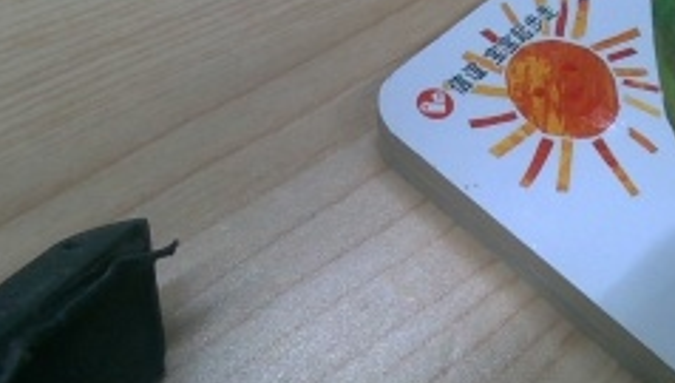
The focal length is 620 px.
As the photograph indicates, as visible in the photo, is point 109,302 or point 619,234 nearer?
point 109,302

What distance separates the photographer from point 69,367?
6.7cm

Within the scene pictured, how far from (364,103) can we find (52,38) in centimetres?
6.5

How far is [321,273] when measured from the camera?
0.108 metres

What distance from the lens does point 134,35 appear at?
13.3 cm

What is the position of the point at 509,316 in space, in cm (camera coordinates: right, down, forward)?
(3.0, 2.2, 10.5)

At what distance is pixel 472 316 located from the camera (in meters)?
0.105

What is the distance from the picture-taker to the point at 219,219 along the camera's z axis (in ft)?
0.369

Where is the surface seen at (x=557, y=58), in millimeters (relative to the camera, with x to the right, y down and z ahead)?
(44, -26, 119)

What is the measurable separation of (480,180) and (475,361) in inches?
1.22

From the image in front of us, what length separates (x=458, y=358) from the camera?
101mm

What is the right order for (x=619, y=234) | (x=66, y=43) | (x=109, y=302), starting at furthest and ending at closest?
(x=66, y=43), (x=619, y=234), (x=109, y=302)

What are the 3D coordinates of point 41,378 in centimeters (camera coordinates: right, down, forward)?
(-2.9, 1.8, 6.3)

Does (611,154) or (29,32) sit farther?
(29,32)

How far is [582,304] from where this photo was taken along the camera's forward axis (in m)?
0.099

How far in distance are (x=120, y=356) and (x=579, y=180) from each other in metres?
0.078

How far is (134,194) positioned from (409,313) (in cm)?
5.4

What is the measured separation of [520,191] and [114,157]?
74mm

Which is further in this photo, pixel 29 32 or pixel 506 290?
pixel 29 32

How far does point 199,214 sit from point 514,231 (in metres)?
0.055

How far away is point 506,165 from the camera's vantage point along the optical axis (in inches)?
4.22

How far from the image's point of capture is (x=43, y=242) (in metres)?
0.109

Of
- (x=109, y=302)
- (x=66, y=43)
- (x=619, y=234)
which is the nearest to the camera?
(x=109, y=302)
